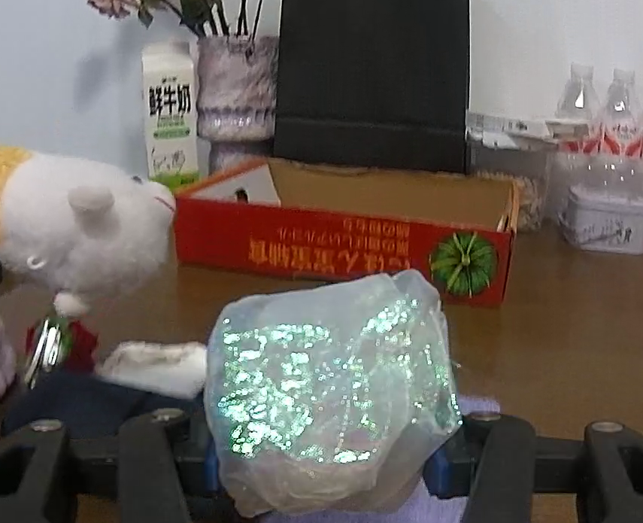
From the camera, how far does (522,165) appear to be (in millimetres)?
673

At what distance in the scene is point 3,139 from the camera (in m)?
1.058

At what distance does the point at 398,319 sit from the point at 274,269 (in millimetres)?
426

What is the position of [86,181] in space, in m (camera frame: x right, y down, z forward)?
(-0.080, -0.027, 0.177)

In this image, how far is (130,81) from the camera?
92.1cm

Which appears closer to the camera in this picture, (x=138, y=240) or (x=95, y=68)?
(x=138, y=240)

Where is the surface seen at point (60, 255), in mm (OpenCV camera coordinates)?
(-89, -2, 177)

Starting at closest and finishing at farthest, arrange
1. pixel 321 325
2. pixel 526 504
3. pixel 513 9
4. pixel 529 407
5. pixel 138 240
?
pixel 526 504 < pixel 321 325 < pixel 138 240 < pixel 529 407 < pixel 513 9

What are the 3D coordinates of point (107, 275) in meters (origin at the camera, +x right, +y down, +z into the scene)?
(-0.074, 0.005, 0.183)

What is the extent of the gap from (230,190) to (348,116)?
0.188 meters

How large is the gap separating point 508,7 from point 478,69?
0.102 meters

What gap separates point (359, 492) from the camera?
0.101 meters

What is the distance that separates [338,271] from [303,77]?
330 millimetres

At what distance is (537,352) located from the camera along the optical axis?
0.398 metres

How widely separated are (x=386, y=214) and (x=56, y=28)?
0.751 m

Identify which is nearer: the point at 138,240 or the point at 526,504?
the point at 526,504

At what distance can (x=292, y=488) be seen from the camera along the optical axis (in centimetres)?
9.5

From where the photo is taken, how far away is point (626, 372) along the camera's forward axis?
14.34 inches

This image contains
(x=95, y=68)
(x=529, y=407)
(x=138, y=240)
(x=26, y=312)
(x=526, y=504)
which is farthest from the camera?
(x=95, y=68)

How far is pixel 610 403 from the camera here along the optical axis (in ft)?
1.075

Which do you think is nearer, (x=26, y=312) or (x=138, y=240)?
(x=138, y=240)

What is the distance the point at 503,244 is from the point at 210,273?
10.87 inches

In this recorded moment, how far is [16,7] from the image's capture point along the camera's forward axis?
0.948 m
